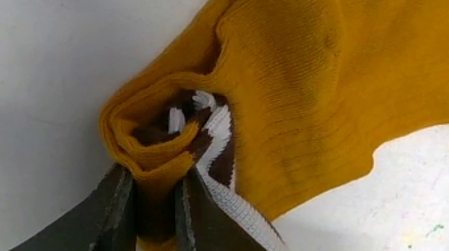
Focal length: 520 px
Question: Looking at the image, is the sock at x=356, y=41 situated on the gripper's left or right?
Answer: Pretty sure it's right.

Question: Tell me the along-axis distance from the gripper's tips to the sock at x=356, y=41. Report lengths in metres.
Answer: 0.044 m forward.

